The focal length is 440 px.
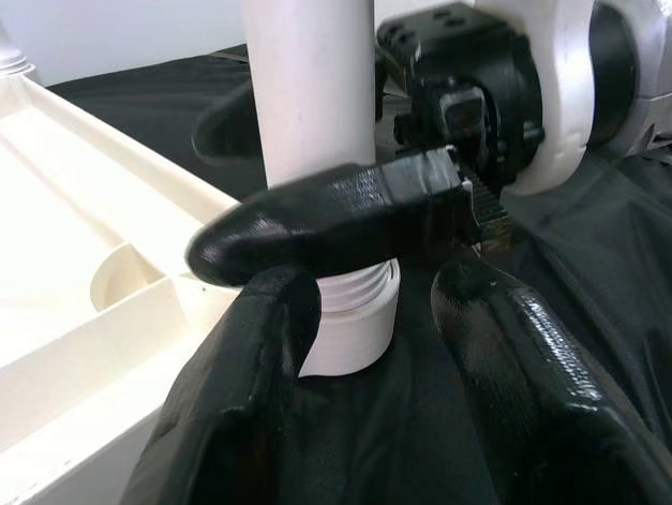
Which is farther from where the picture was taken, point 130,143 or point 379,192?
point 130,143

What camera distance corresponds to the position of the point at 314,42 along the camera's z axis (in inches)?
3.64

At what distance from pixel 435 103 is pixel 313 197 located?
0.137 ft

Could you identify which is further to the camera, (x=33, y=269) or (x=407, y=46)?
(x=33, y=269)

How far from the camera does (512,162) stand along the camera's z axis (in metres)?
0.114

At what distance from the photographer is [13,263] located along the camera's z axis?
0.645 ft

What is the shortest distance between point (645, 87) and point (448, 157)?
0.214ft

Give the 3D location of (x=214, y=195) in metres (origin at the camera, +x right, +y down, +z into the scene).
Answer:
(-0.048, -0.022, 0.171)

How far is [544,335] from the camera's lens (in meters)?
0.063

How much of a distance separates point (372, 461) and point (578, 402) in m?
0.091

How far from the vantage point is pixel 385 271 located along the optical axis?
0.438 ft

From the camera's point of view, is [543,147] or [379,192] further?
[543,147]

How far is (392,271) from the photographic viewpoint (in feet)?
0.460

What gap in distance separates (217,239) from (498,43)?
8.4cm

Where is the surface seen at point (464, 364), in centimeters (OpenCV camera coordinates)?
(2.5, 2.1, 8.3)

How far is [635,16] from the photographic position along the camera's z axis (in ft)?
0.371

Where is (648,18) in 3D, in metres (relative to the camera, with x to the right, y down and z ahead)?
(0.081, -0.060, 0.111)

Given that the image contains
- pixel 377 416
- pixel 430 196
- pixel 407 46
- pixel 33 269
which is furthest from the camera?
pixel 33 269

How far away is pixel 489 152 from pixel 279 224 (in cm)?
5.9

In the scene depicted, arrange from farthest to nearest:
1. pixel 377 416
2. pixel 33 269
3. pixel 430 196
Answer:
1. pixel 33 269
2. pixel 377 416
3. pixel 430 196

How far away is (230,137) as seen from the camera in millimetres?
150

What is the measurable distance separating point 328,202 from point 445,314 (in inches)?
1.41

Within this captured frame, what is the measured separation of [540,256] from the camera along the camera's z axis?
0.191m
